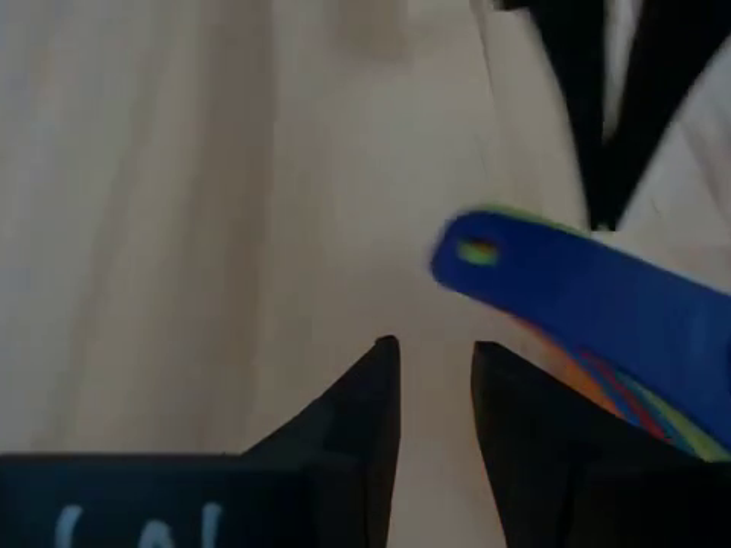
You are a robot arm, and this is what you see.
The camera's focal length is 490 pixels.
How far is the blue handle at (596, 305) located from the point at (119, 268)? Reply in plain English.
14.3 centimetres or so.
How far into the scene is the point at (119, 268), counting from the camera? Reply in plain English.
16.4 centimetres.
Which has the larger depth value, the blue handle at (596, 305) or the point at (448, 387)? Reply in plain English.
The point at (448, 387), by depth.
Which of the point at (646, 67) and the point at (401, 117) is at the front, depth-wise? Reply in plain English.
The point at (646, 67) is nearer the lens.
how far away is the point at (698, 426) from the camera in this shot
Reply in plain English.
It's about 10.5 centimetres away.
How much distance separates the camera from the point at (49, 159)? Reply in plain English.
About 17.6 centimetres from the camera.
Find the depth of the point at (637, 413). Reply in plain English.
Roughly 11.1 centimetres from the viewpoint.
